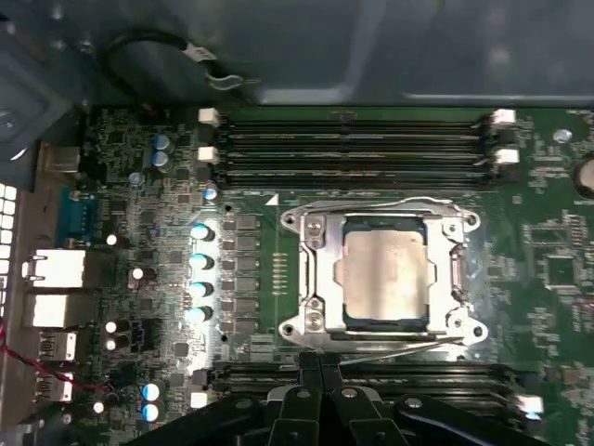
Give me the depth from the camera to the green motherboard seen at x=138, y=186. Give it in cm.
About 19 cm

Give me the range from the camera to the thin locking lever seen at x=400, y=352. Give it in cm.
About 18 cm

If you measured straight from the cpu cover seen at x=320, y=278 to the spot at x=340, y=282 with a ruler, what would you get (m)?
About 0.01 m

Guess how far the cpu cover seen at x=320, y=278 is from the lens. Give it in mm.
About 181 mm

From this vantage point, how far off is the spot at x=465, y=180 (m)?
About 0.19 m

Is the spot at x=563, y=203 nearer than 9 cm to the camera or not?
No

